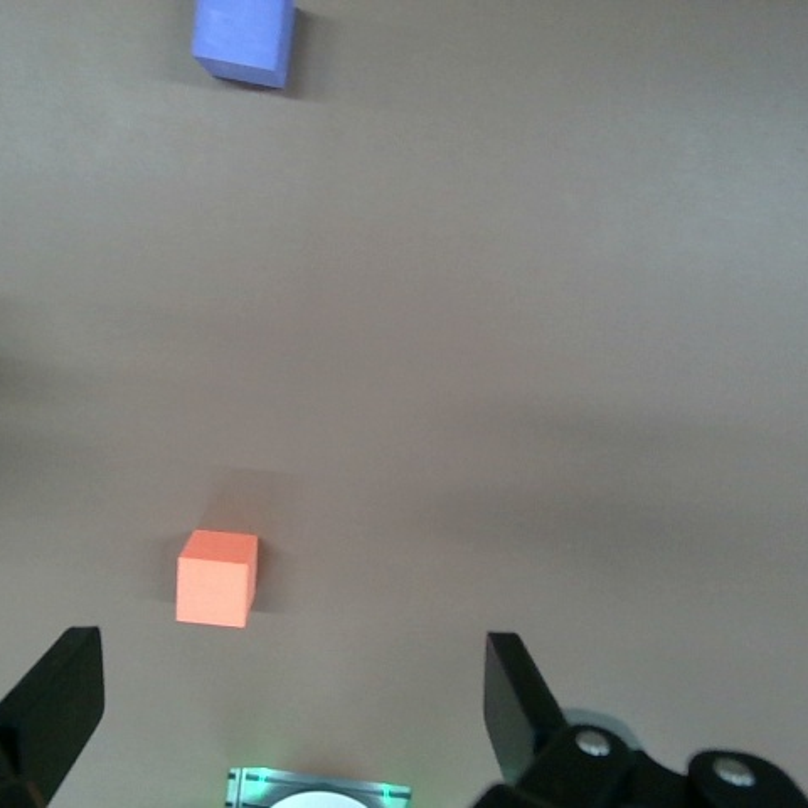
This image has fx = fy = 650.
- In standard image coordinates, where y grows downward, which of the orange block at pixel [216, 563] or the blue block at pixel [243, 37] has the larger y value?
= the orange block
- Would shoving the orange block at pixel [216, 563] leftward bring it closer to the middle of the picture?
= no
